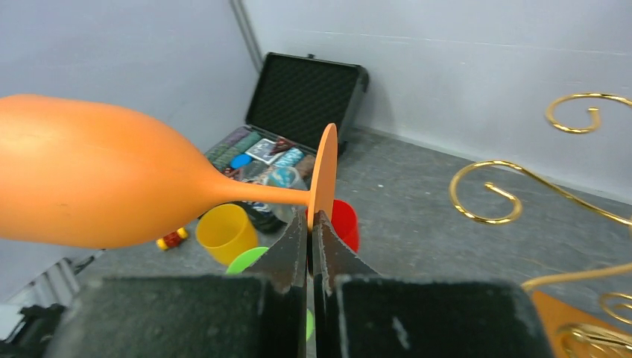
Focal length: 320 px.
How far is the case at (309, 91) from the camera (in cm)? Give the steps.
Actual span ≈ 20.5 cm
Edges: (293, 142), (320, 59)
Span in the image = √((320 - 293)² + (142 - 59)²) = 87 px
Distance = focal length · actual span / span in the image = 320 · 20.5 / 87 = 75.4 cm
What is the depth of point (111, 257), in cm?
73.8
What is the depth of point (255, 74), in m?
1.007
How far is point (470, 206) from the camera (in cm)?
60.0
